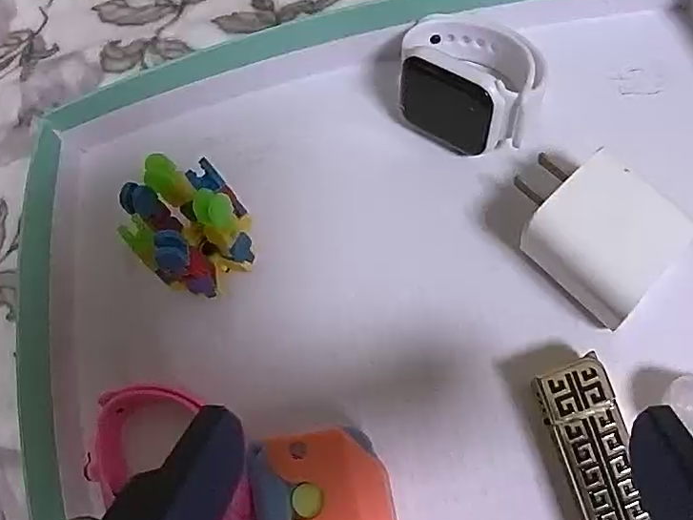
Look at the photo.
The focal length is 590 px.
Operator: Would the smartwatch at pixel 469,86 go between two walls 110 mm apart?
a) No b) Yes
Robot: b
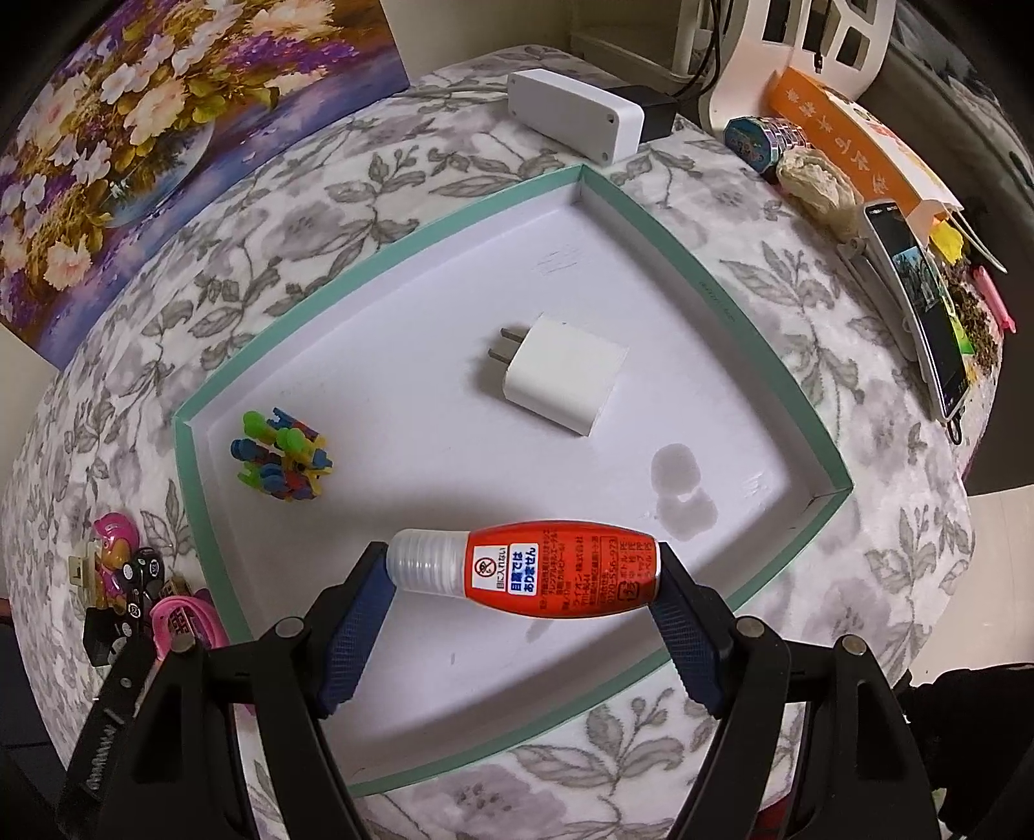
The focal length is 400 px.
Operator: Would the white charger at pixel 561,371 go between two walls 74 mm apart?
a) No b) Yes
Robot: b
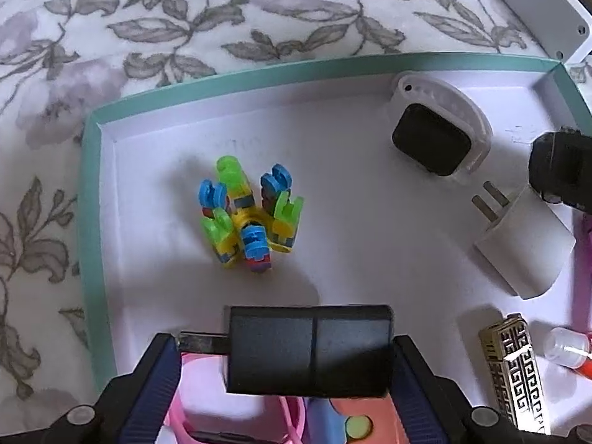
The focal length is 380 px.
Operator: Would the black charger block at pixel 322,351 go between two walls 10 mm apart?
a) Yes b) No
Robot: b
